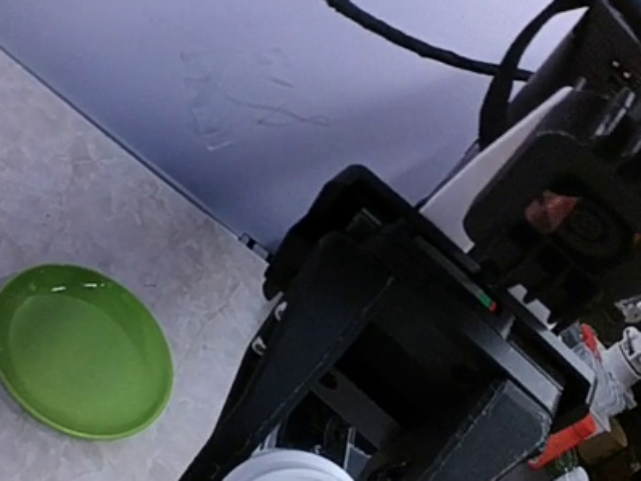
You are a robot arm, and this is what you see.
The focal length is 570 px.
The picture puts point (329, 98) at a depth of 25.4 in.
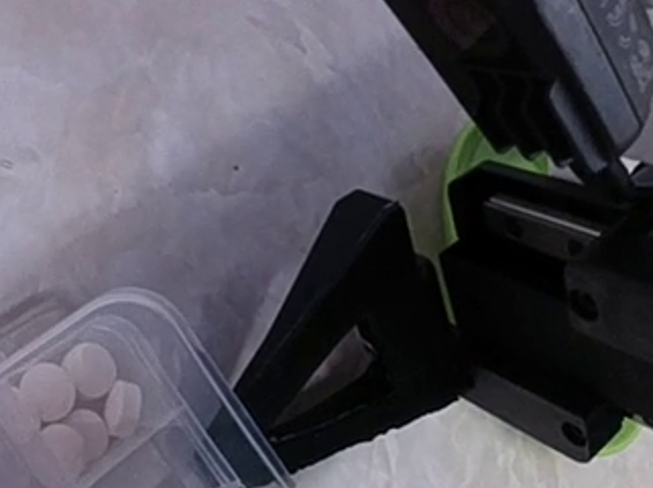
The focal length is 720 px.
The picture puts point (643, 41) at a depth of 4.1 in.
